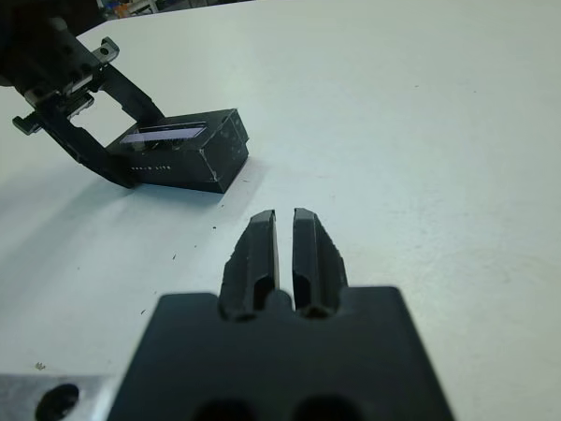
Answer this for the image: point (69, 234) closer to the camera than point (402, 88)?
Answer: Yes
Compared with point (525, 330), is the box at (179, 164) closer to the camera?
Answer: No
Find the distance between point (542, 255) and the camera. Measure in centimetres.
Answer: 13.4
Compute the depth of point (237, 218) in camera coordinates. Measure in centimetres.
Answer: 19.1
